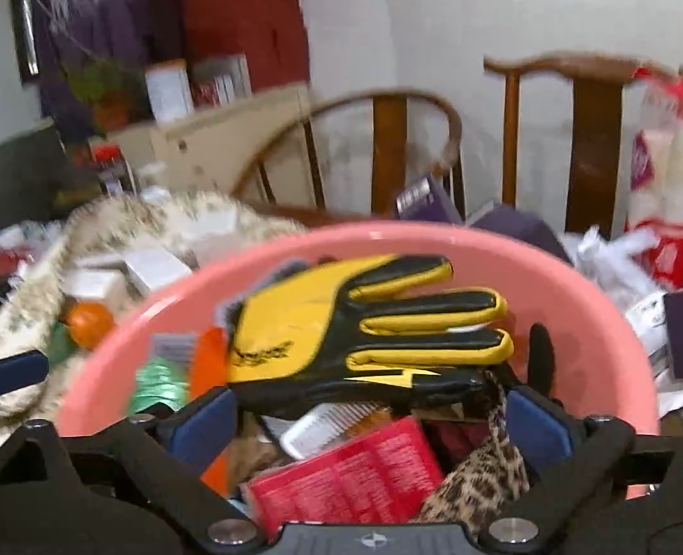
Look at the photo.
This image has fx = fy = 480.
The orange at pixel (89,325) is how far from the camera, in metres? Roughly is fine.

0.49 m

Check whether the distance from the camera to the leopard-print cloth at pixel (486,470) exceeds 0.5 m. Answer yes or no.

No

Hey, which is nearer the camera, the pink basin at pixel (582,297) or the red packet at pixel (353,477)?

The red packet

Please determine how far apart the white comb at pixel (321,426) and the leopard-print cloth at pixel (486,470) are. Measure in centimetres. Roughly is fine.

9 cm

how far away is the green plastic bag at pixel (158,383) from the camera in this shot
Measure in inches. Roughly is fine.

10 in

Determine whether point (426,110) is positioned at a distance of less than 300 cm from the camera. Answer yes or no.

Yes

